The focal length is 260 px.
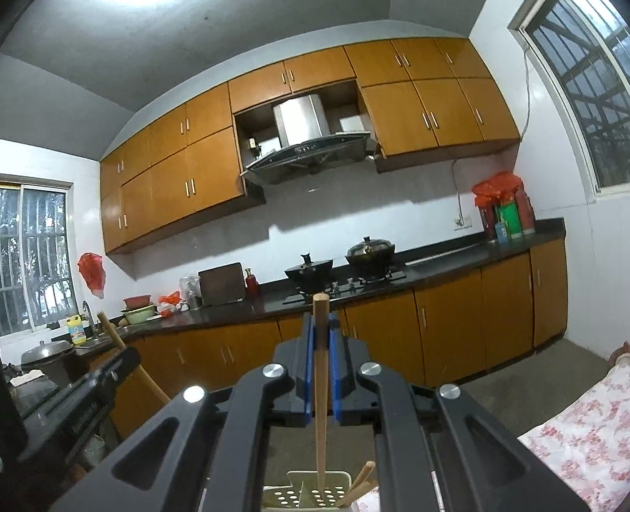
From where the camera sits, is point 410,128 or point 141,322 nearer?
point 410,128

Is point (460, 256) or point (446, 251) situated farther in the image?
point (446, 251)

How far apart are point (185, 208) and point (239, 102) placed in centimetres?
87.4

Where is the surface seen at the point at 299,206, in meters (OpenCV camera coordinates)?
(-0.120, -0.376, 1.936)

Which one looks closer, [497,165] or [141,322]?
[497,165]

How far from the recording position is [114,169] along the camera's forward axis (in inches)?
70.75

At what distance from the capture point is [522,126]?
1.21 m

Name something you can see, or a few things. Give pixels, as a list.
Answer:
- perforated utensil basket [309,492]

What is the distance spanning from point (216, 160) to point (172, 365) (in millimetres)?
1510

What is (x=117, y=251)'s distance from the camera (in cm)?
195.5

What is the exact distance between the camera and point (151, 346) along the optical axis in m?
1.57

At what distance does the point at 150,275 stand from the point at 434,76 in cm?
303.3

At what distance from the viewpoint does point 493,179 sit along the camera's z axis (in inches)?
62.14

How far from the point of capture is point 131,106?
1.72 m

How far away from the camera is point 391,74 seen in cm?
140.4

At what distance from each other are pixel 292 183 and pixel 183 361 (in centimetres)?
156.0

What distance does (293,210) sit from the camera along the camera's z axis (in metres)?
1.94

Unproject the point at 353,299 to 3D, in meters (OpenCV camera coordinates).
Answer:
(0.200, 0.228, 1.326)
